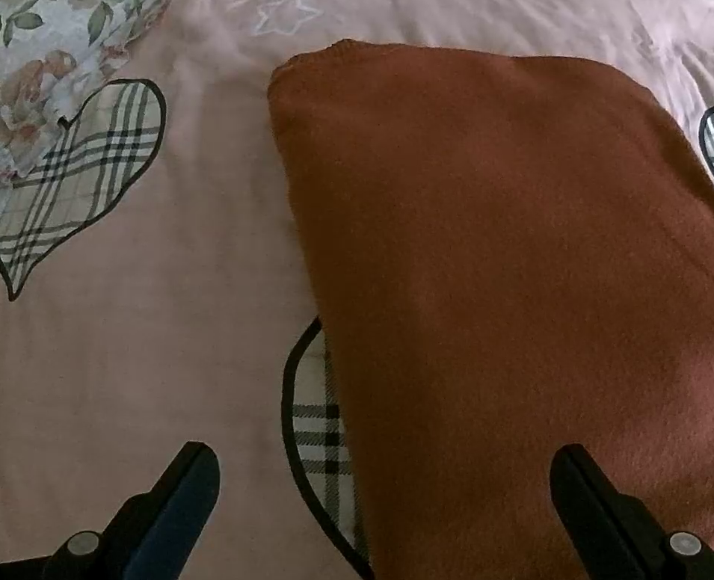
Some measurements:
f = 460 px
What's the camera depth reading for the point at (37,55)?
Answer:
29.8 centimetres
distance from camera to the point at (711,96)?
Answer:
28.1 centimetres
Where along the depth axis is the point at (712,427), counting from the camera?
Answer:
14.3 centimetres
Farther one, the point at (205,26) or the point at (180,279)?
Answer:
The point at (205,26)
